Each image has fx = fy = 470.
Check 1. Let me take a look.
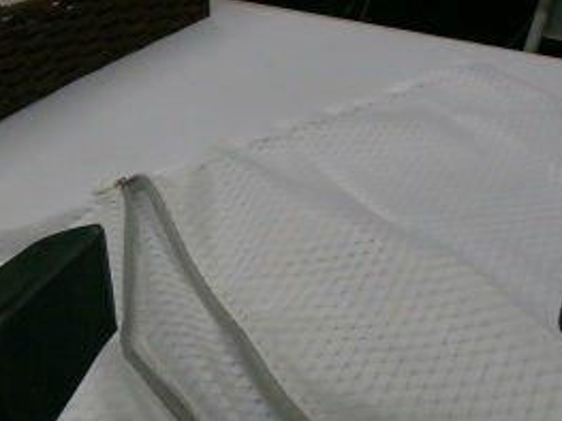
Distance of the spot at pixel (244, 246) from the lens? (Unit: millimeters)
236
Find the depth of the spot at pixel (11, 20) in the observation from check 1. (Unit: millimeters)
342
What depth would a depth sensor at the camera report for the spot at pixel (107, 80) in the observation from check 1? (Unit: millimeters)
403
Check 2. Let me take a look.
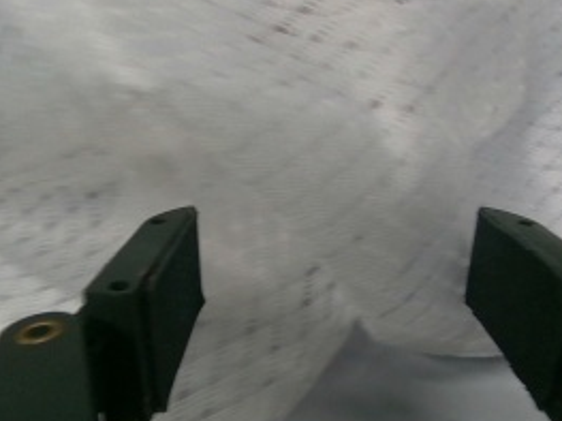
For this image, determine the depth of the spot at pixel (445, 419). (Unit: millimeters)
112
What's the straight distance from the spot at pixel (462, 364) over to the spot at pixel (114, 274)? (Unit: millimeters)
90
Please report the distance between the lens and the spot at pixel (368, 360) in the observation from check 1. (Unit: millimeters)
185
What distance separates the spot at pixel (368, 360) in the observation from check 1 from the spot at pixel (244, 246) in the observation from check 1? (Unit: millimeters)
85
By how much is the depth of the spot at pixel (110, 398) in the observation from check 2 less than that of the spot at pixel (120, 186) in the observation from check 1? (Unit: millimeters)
199
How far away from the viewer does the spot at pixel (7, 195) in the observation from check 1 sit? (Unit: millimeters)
289
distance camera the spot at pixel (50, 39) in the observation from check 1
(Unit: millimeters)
371
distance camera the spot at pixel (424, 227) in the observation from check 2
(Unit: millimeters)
125
